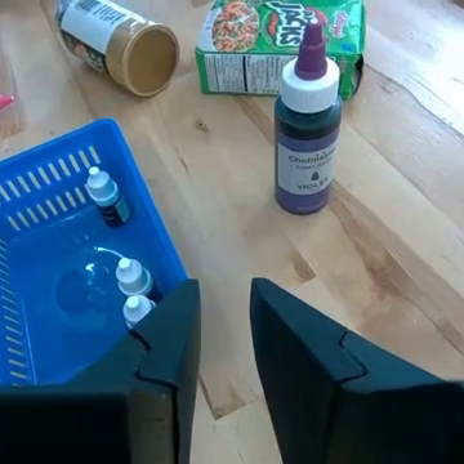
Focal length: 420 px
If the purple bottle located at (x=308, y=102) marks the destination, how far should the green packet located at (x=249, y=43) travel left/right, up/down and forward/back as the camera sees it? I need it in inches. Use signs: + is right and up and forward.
(+0.5, -3.1, -4.4)
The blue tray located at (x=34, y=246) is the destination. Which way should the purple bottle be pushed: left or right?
left
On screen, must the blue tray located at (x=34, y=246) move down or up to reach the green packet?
up
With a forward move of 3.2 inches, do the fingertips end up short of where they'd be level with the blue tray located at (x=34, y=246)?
Yes
